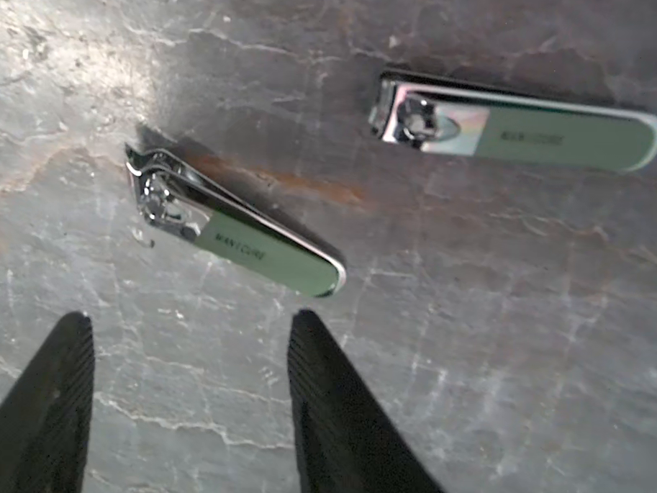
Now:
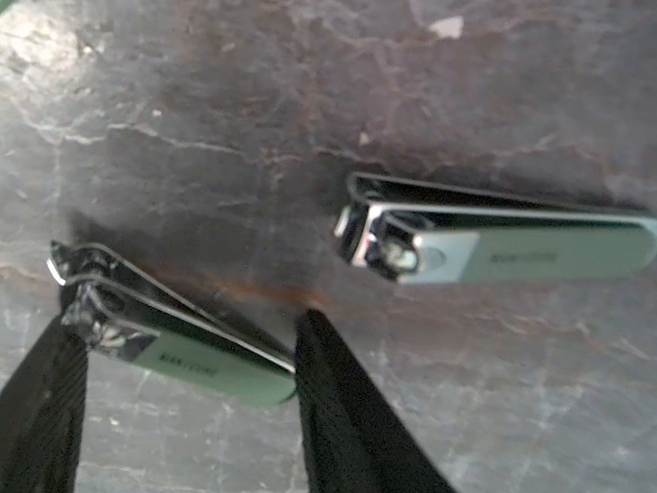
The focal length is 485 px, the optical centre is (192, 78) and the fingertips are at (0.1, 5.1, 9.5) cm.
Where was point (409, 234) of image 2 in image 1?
[431, 106]
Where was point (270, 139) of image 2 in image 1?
[316, 42]
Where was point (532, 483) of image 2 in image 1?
[568, 406]
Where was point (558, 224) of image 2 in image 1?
[561, 111]
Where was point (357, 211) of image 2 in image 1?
[386, 95]
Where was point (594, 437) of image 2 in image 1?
[625, 356]
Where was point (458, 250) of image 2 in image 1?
[470, 122]
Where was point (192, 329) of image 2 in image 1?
[250, 214]
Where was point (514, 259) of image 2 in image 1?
[522, 138]
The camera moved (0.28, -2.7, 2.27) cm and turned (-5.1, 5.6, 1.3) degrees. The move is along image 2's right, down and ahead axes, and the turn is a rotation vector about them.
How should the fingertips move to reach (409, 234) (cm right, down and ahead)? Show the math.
Match in image 1: (431, 106)
Lens distortion: small
Corrected for the turn = (431, 106) rotated by (5.1, -5.6, -1.3) degrees = (375, 58)
Disparity in y = 58 − 234 = -176 px
Pixels from centre = 58 − 78 = -20 px
Depth = (focal length × move down − pixels from centre × move ahead) ÷ disparity = (485 × (-2.7) − (-20) × 2.27) ÷ (-176) = (-1309.5 − (-45.4)) ÷ (-176) = -1264.1 ÷ (-176) = 7.2 cm
Right of the camera = (x − centre x) × depth ÷ focal length = (409 − 192) × 7.2 ÷ 485 = 3.2 cm
Down from the camera = (y − centre y) × depth ÷ focal length = (234 − 78) × 7.2 ÷ 485 = 2.3 cm
Offset = (right, down, depth) − fingertips = (3.2, 2.3, 7.2) − (0.1, 5.1, 9.5) = (3.1, -2.8, -2.3) cm
Would closing now pinch that exact spot? no
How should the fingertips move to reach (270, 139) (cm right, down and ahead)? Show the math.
Match in image 1: (316, 42)
Lens distortion: small
Corrected for the turn = (316, 42) rotated by (5.1, -5.6, -1.3) degrees = (266, -3)
Disparity in y = -3 − 139 = -142 px
Pixels from centre = -3 − 78 = -81 px
Depth = (focal length × move down − pixels from centre × move ahead) ÷ disparity = (485 × (-2.7) − (-81) × 2.27) ÷ (-142) = (-1309.5 − (-183.87)) ÷ (-142) = -1125.63 ÷ (-142) = 7.9 cm
Right of the camera = (x − centre x) × depth ÷ focal length = (270 − 192) × 7.9 ÷ 485 = 1.3 cm
Down from the camera = (y − centre y) × depth ÷ focal length = (139 − 78) × 7.9 ÷ 485 = 1.0 cm
Offset = (right, down, depth) − fingertips = (1.3, 1.0, 7.9) − (0.1, 5.1, 9.5) = (1.2, -4.1, -1.6) cm
Would closing now pinch that exact spot? no
